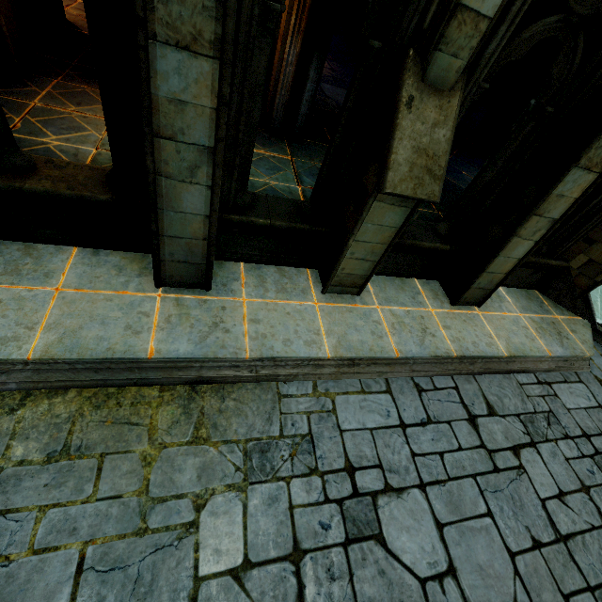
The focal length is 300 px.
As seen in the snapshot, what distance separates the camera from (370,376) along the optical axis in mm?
4469

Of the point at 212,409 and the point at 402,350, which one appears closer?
the point at 212,409

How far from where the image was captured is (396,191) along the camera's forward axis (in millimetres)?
3320

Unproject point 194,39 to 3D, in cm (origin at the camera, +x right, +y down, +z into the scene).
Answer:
(-85, -210, 241)

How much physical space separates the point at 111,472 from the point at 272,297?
274 cm

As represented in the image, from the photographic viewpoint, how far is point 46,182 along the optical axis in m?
3.49

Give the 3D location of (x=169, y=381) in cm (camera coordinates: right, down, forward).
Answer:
(-157, 96, 360)

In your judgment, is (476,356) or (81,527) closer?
(81,527)

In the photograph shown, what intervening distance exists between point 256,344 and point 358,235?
6.55 feet

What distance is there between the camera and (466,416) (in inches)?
179

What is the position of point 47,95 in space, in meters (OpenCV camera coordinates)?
(-4.37, -3.54, 5.18)

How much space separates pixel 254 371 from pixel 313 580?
7.12ft

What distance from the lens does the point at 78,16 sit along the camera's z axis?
311 inches

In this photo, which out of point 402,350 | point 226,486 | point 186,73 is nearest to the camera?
point 186,73

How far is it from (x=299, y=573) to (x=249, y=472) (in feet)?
3.25

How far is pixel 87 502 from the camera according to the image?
2742 mm

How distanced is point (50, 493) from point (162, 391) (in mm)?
1230

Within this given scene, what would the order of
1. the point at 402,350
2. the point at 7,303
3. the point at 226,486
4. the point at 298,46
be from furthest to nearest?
the point at 298,46, the point at 402,350, the point at 7,303, the point at 226,486

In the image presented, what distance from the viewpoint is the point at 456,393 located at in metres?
4.75

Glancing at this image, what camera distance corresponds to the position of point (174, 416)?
3.40 metres

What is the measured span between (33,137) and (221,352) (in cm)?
425

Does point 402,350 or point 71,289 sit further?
point 402,350

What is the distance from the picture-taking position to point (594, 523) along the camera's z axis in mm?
4027
